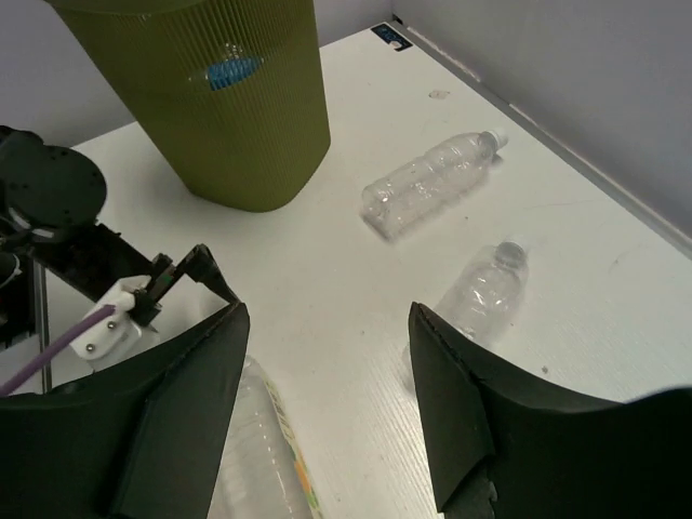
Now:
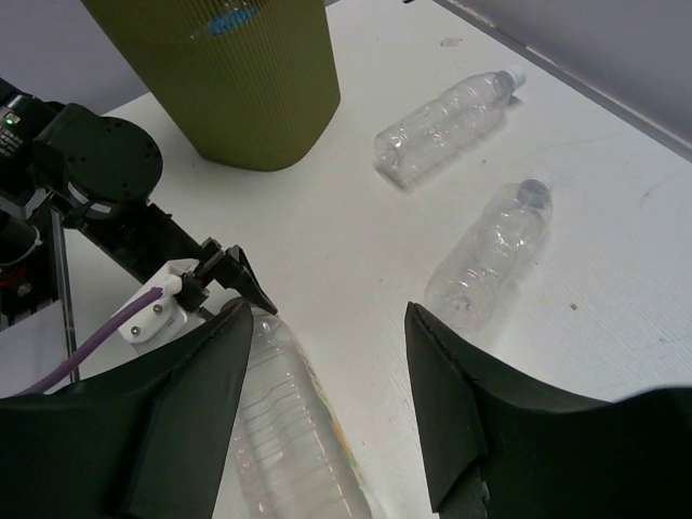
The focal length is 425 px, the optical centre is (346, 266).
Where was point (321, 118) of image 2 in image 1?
[311, 163]
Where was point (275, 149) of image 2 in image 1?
[264, 192]
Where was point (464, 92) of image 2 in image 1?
[449, 151]
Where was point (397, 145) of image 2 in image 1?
[384, 200]
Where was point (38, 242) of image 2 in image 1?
[17, 271]
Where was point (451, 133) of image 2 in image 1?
[436, 188]
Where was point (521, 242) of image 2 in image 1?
[498, 302]
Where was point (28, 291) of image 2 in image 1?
[5, 322]
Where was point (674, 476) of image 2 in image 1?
on the gripper
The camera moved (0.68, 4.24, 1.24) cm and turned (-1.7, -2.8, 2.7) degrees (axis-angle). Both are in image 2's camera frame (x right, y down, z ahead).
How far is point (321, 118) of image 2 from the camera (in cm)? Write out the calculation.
Same point in image 1: (311, 163)
Lens distortion: small
Corrected for the turn = (311, 163) rotated by (1.7, 2.8, -2.7) degrees = (327, 151)
Disparity in y = 151 - 118 = 33 px
Pixels from centre = 151 - 266 = -115 px
Depth = (focal length * move down - pixels from centre * move ahead) / disparity = (425 * 4.24 - (-115) * 1.24) / 33 = (1802 - (-142.6)) / 33 = 1944.6 / 33 = 58.9 cm
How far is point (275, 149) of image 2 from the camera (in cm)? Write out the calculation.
Same point in image 1: (264, 192)
Lens distortion: small
Corrected for the turn = (264, 192) rotated by (1.7, 2.8, -2.7) degrees = (281, 183)
Disparity in y = 183 - 149 = 34 px
Pixels from centre = 183 - 266 = -83 px
Depth = (focal length * move down - pixels from centre * move ahead) / disparity = (425 * 4.24 - (-83) * 1.24) / 34 = (1802 - (-102.92)) / 34 = 1904.92 / 34 = 56.0 cm
